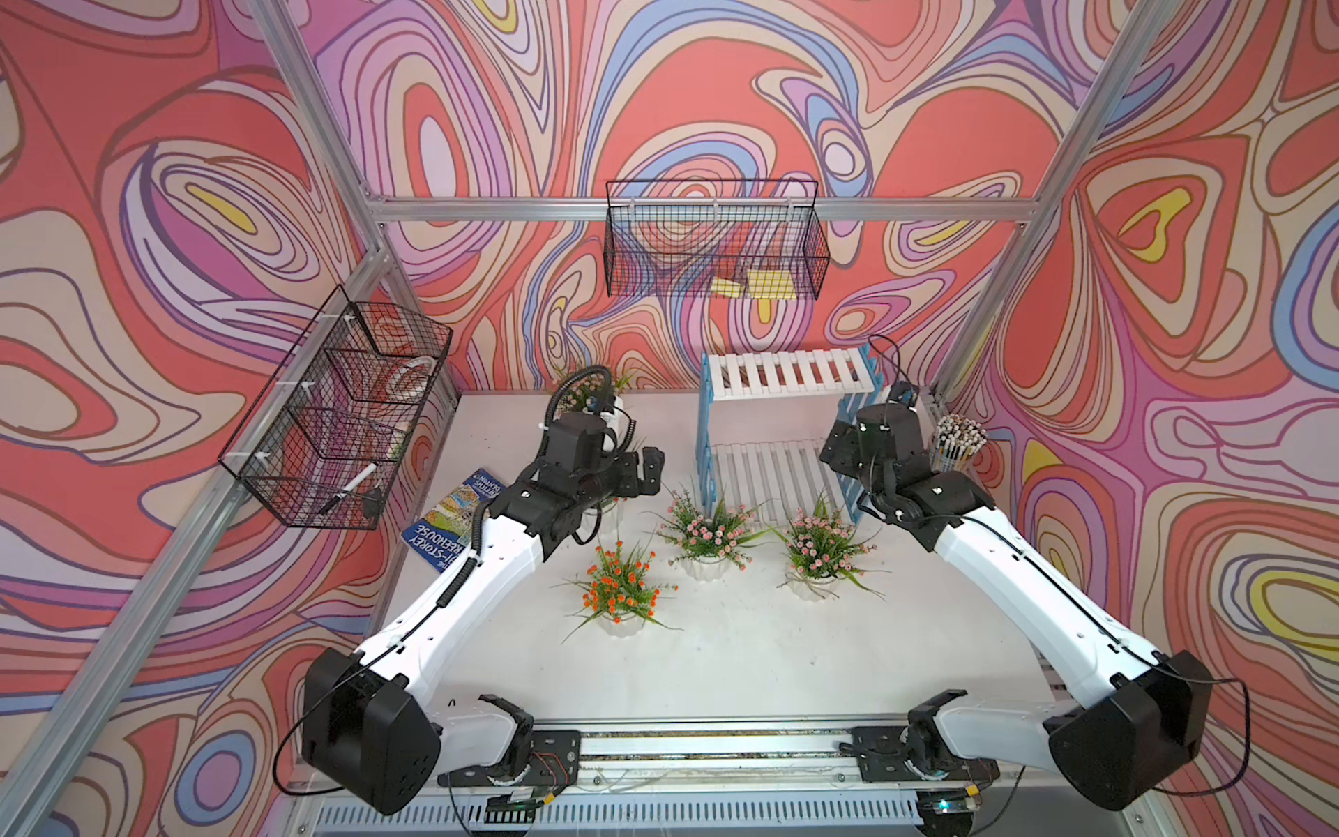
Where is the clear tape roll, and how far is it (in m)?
(411, 375), 0.891 m
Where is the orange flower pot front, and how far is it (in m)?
(615, 596), 0.749 m
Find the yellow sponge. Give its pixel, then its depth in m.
(760, 287), 0.850 m
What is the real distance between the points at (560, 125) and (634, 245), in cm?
23.4
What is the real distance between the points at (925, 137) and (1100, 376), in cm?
48.5
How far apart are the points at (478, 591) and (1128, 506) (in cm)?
88.9
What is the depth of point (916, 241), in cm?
99.7
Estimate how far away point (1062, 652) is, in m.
0.441
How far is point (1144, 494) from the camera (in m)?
0.726
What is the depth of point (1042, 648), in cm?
46.2
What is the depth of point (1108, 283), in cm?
78.9
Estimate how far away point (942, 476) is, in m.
0.583
